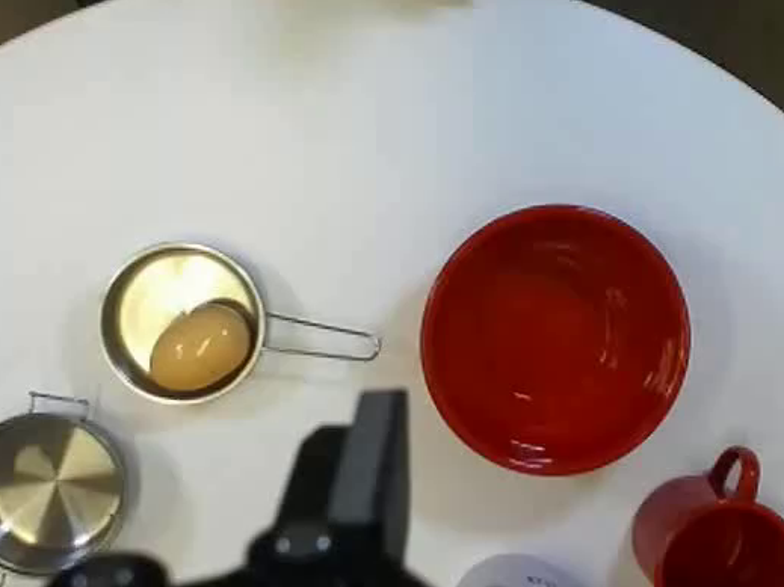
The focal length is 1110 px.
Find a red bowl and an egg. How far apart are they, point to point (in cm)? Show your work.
Red bowl: at (553, 313), depth ~ 67.9 cm
Egg: at (204, 346), depth ~ 68.5 cm
Offset in the image plane ~ 21.6 cm
Depth offset = 68.5 - 67.9 = 0.6 cm
Total distance = sqrt(offset in the image plane**2 + depth offset**2) = sqrt(21.6**2 + 0.6**2) = 21.6 cm
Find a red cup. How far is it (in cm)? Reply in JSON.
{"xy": [715, 547], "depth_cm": 66.8}
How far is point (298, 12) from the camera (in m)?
0.689
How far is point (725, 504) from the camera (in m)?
0.606
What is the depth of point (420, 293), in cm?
70.5
